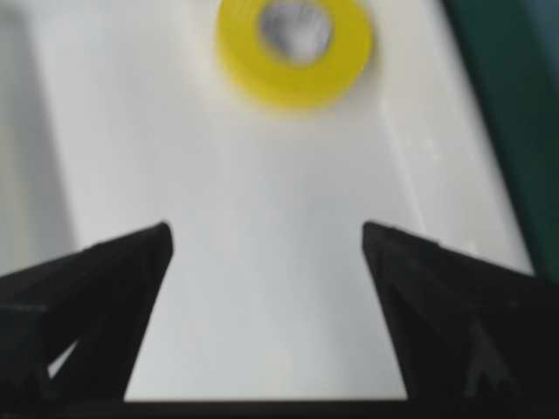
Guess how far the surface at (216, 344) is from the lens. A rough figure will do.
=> 25 centimeters.
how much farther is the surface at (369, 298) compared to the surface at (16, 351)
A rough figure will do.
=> 18 centimeters.
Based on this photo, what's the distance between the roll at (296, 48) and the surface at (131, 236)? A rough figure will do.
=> 17 centimeters.
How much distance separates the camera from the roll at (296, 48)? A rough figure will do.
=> 28 centimeters.
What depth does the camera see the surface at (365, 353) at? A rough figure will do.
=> 26 centimeters.
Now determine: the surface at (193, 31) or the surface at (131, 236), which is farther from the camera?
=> The surface at (193, 31).
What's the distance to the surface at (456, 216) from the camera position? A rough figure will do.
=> 25 centimeters.
